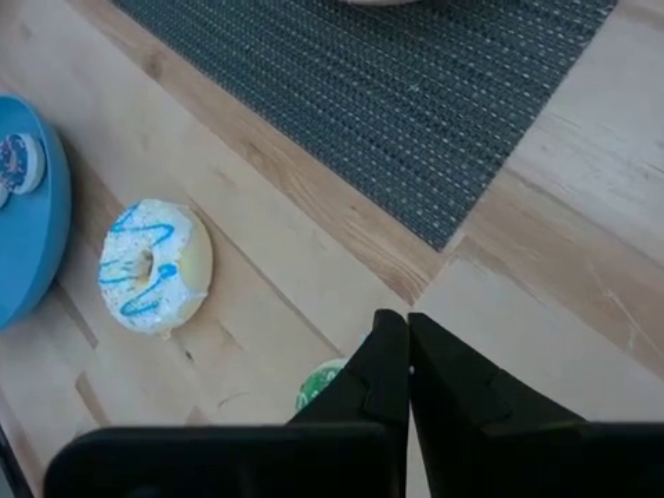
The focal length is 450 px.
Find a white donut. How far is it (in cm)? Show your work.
Position in the image: (157, 260)
Edges: (140, 332), (171, 203)
Apparent size = √((171 − 140)² + (332 − 203)²) = 133 px
Real size ≈ 7.9 cm
Distance from the camera = focal length × real size / apparent size = 450 × 7.9 / 133 = 26.7 cm
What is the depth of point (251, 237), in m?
0.268
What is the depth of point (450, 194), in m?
0.213
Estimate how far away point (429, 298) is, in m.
0.214
